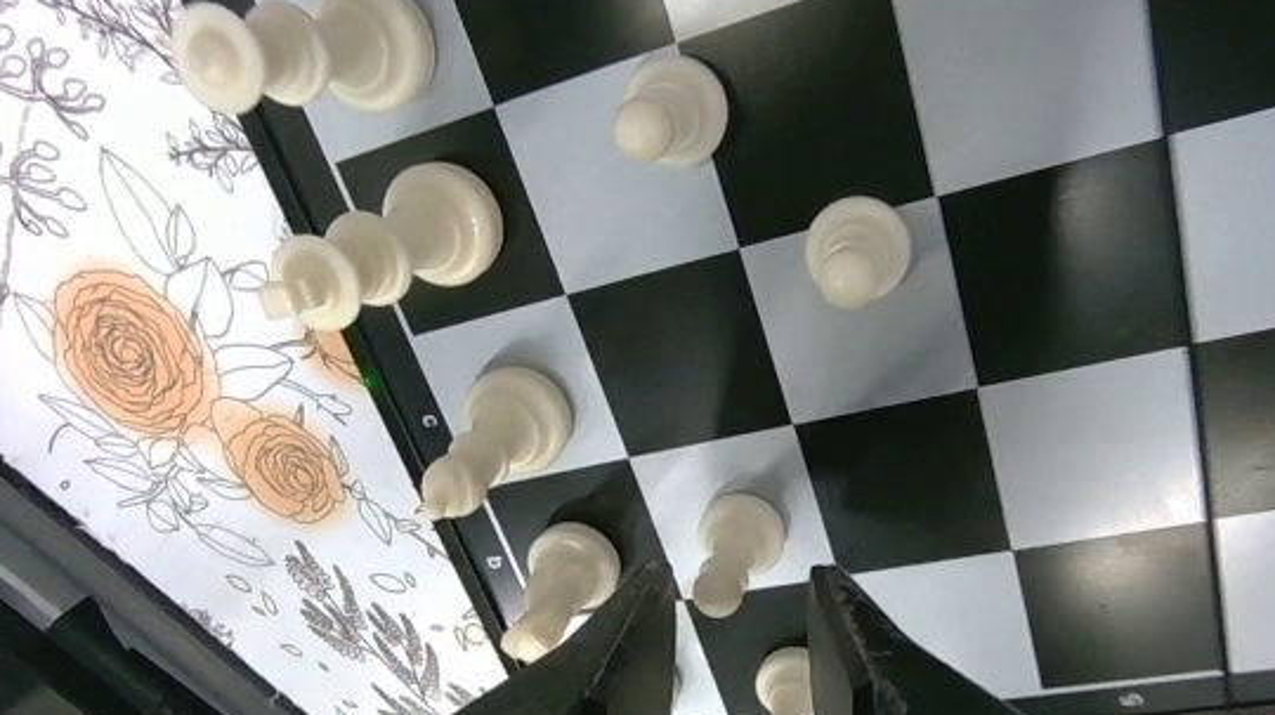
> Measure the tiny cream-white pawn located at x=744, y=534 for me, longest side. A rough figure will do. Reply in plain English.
That's around 2 cm.
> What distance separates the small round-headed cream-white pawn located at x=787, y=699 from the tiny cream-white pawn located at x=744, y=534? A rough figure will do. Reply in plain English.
The distance is about 4 cm.
